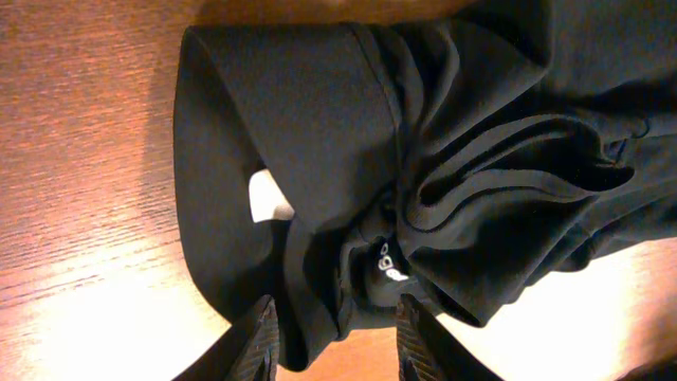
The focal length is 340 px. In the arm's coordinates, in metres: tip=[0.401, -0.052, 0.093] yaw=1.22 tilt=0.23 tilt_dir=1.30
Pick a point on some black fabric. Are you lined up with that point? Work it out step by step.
Black fabric: at (461, 138)
Spot straight below the gripper: (304, 204)
Gap right in the picture ≈ 0.074 m
Gap up in the picture ≈ 0.026 m
Picture right, in the arm's axes = (cos(yaw), sin(yaw)) = (cos(1.22), sin(1.22)) = (0.344, 0.939)
Picture up, in the arm's axes = (-sin(yaw), cos(yaw)) = (-0.939, 0.344)
Move = gap right × picture right + gap up × picture up = 0.074 × (0.344, 0.939) + 0.026 × (-0.939, 0.344) = (0.001, 0.078) m
Goal = tip + move = (0.401, -0.052) + (0.001, 0.078) = (0.402, 0.026) m
Length of the move = √(0.001² + 0.078²) = 0.078 m
Lined up (within 0.02 m)? 0.078 ≥ 0.02, so no
